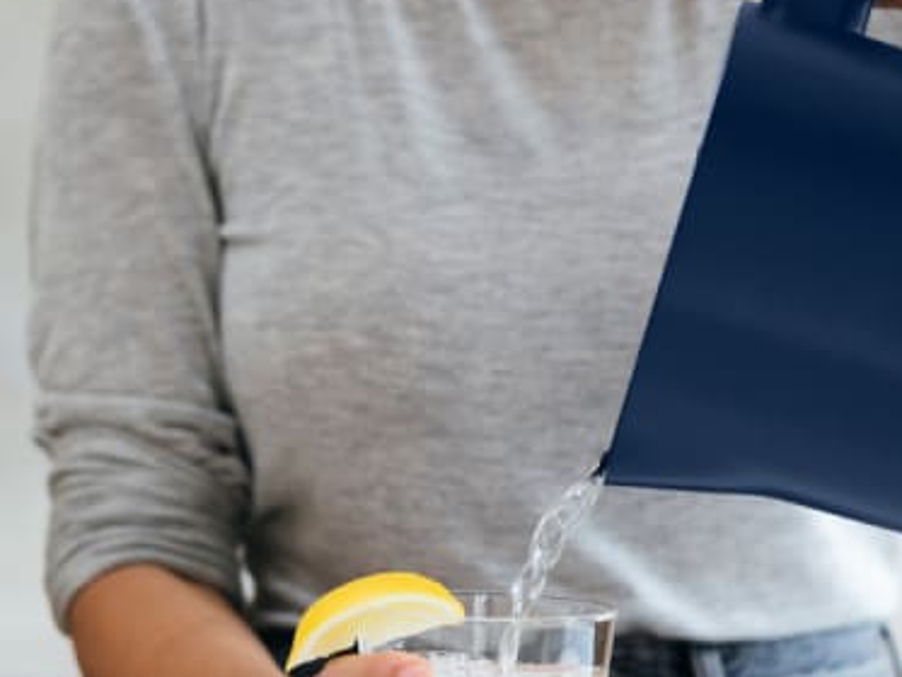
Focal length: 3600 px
<question>depth of the gray long-sleeve shirt
Report lengths in meters. Leave out the unit.</question>
<answer>1.51</answer>
<question>Is the shirt sleeve at (126, 303) farther from the camera than the lemon wedge? Yes or no?</question>
<answer>yes</answer>
<question>Work out how far point (709, 644) is from the camera's viewpoint. Report lengths in meters. Leave out the unit.</question>
<answer>1.52</answer>
